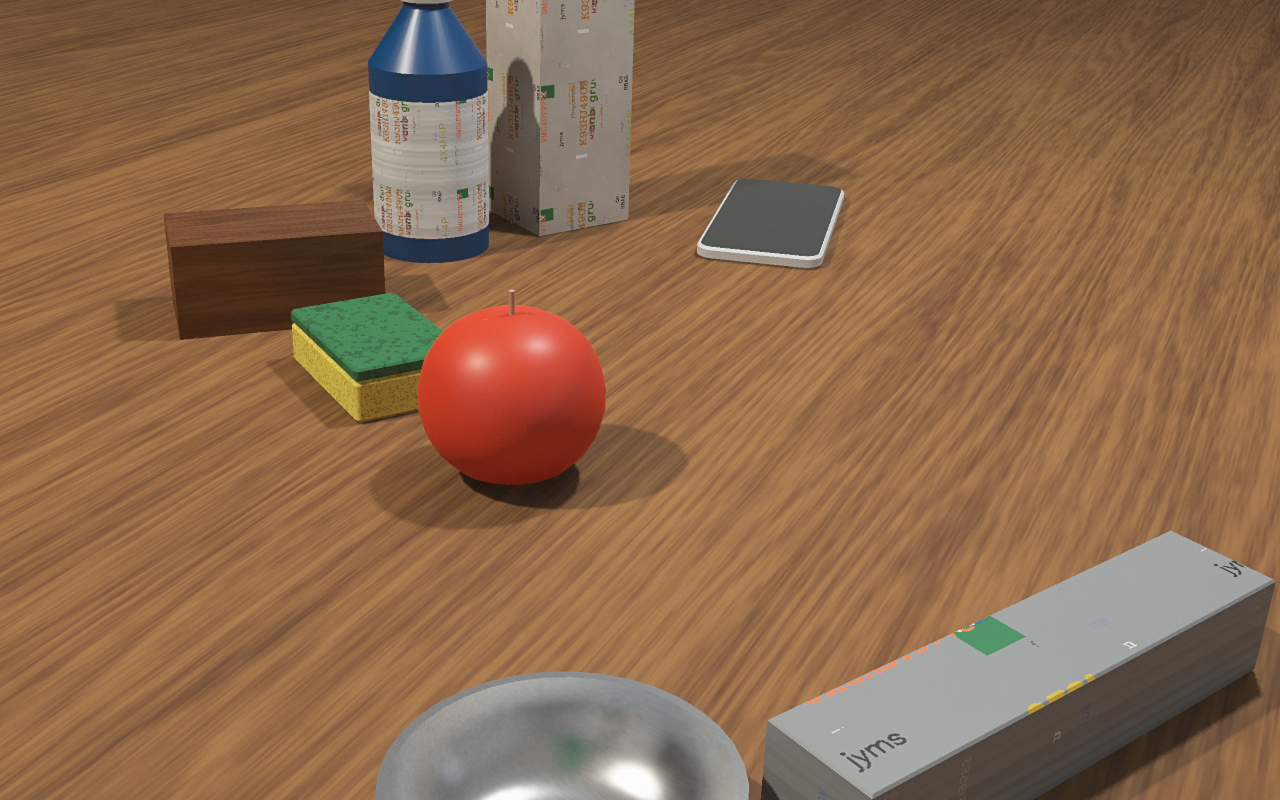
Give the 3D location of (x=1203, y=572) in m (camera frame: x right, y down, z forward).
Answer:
(0.191, 0.058, 0.501)

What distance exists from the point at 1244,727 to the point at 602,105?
22.11 inches

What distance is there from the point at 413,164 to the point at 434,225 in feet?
0.124

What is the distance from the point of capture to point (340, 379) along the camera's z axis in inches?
26.61

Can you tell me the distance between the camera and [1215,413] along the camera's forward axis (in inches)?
27.97

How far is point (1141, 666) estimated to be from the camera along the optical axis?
45.9 cm

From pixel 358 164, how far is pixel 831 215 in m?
0.343

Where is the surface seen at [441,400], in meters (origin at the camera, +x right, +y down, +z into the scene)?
(-0.079, 0.000, 0.588)

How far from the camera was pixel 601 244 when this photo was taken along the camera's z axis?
2.990 ft

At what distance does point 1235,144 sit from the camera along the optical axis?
3.907 feet

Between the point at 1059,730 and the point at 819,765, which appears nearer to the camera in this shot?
the point at 819,765

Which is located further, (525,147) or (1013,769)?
(525,147)

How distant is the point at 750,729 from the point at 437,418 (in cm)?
19.2

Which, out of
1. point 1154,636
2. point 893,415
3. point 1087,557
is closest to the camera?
point 1154,636

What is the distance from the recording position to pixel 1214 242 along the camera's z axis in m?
0.954

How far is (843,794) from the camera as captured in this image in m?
0.400

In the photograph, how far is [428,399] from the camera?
595 millimetres
